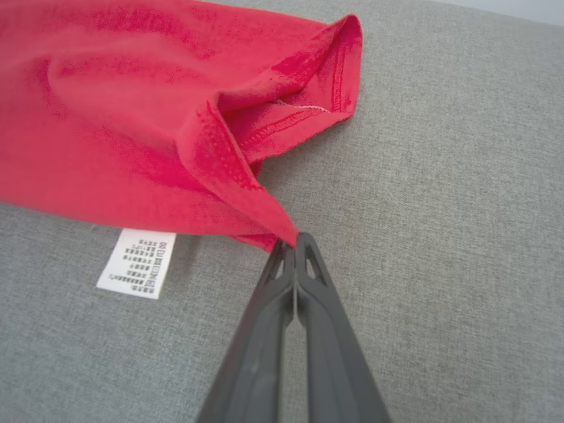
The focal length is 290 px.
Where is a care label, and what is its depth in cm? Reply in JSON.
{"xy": [133, 274], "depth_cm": 13.3}
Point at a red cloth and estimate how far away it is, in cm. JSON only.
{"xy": [113, 113], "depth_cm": 13.4}
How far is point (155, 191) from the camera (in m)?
0.135
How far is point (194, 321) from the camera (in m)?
0.129
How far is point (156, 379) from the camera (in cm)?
12.2
